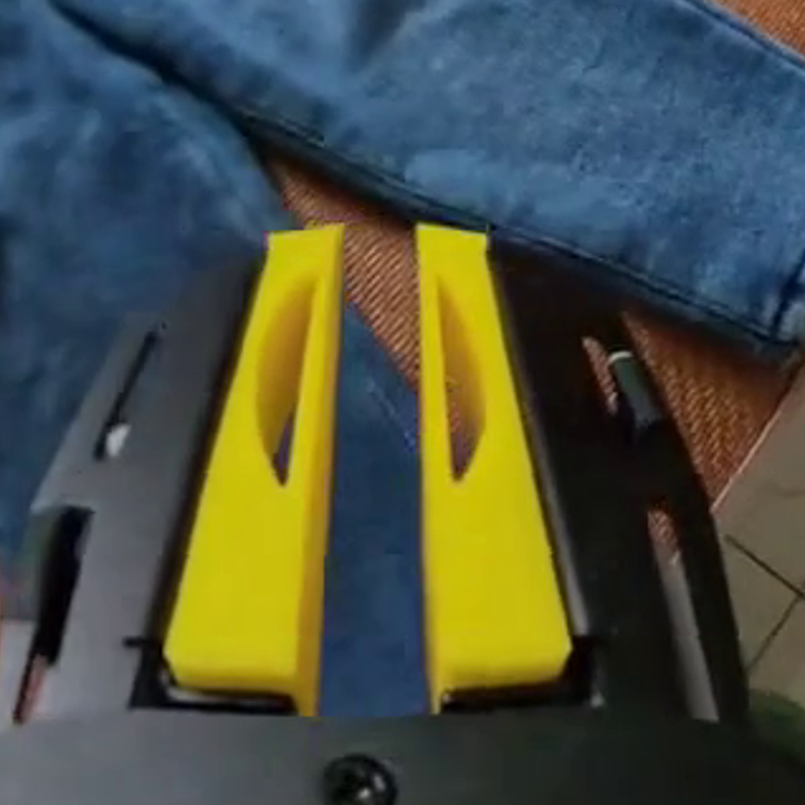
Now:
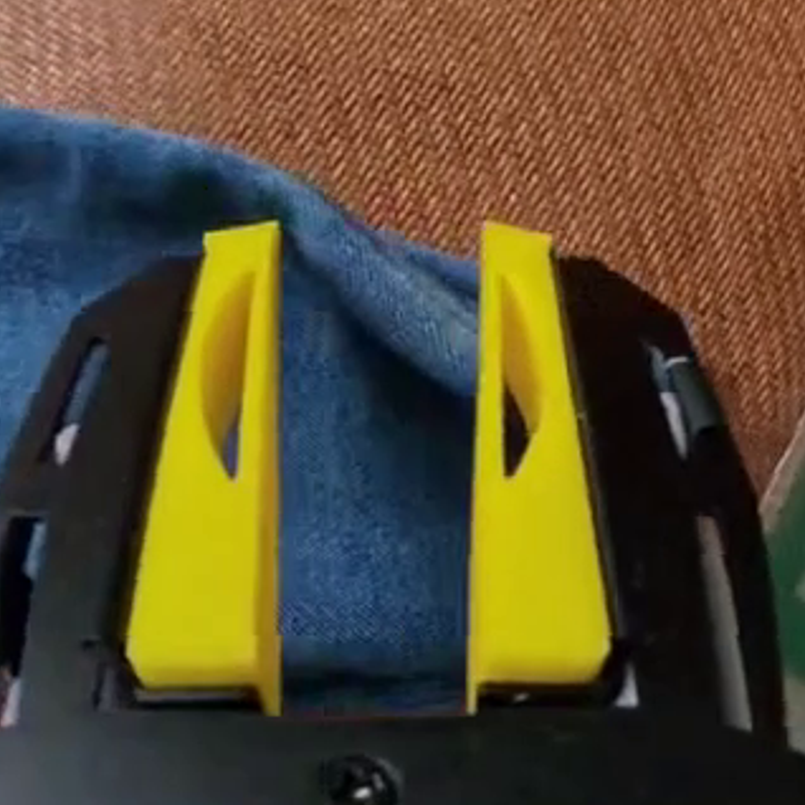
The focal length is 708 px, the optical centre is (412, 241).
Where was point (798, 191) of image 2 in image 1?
out of view
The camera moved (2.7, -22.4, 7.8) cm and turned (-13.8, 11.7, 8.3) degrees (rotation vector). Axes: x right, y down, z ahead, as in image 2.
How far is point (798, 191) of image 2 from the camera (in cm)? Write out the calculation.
Same point in image 1: out of view, so can't triangulate
Depth ≈ 25.0 cm
